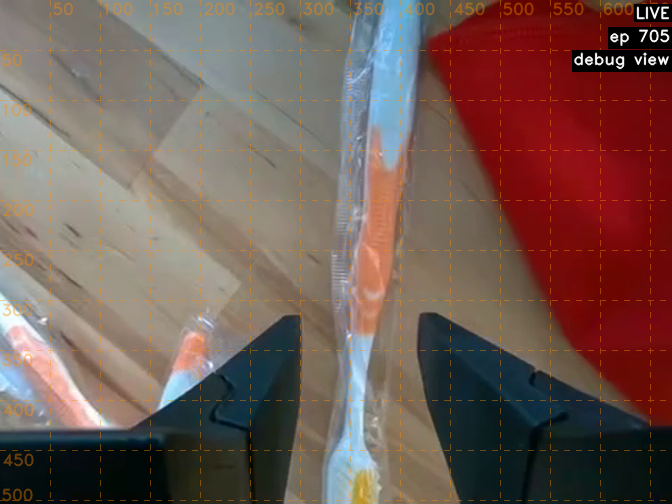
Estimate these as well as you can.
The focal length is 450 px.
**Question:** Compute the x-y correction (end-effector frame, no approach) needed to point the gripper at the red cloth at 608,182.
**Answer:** 66mm right, 31mm up

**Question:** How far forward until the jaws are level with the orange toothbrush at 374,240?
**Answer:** around 32mm

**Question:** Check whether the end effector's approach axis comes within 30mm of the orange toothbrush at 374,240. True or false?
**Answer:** true

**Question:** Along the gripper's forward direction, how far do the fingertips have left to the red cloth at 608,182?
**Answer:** around 24mm

